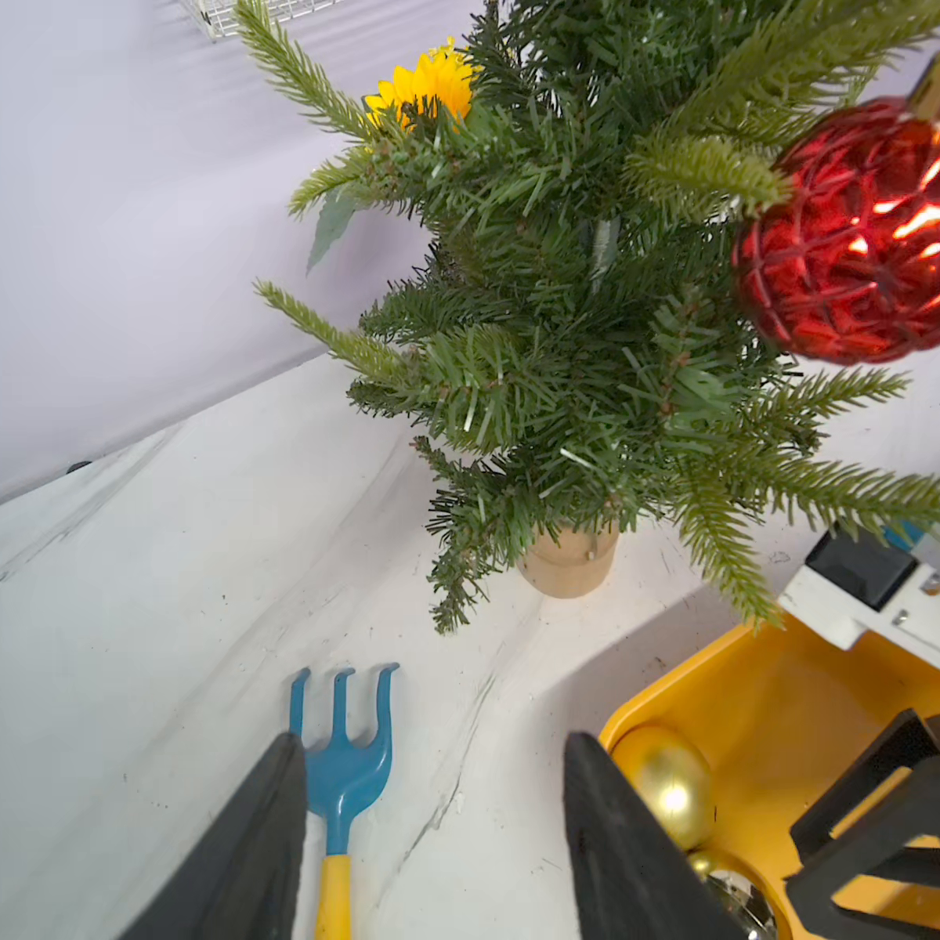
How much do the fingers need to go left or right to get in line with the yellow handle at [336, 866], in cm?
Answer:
left 6 centimeters
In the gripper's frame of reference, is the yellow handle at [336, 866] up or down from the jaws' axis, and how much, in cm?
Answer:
down 24 centimeters
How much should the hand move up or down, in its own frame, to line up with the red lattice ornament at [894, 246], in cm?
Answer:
up 8 centimeters
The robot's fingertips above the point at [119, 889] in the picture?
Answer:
yes
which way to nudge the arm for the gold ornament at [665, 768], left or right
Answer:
right
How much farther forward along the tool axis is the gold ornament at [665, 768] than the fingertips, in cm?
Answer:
12 centimeters
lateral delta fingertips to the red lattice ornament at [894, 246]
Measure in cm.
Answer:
right 9 centimeters
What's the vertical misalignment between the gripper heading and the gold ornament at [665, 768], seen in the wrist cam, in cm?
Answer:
down 18 centimeters
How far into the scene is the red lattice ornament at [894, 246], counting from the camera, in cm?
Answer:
11 centimeters
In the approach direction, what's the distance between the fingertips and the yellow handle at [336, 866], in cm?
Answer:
11 centimeters
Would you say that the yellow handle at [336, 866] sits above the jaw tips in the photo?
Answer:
no
